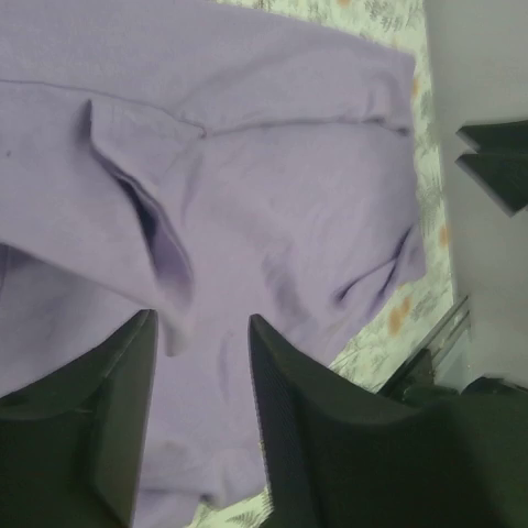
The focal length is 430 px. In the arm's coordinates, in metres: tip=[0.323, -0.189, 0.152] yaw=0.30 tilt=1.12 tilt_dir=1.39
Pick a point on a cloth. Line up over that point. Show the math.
Cloth: at (31, 129)
Where the gripper would land: (39, 307)
Error right in the picture ≈ -0.009 m
Error up in the picture ≈ 0.100 m
Picture right, in the arm's axes = (cos(yaw), sin(yaw)) = (cos(0.30), sin(0.30)) = (0.955, 0.296)
Picture up, in the arm's axes = (-sin(yaw), cos(yaw)) = (-0.296, 0.955)
Move = error right × picture right + error up × picture up = -0.009 × (0.955, 0.296) + 0.100 × (-0.296, 0.955) = (-0.038, 0.093) m
Target = tip + move = (0.323, -0.189) + (-0.038, 0.093) = (0.285, -0.096) m
Distance to move = √((-0.038)² + 0.093²) = 0.100 m
Lined up to begin with (within 0.02 m)? 0.100 ≥ 0.02, so no
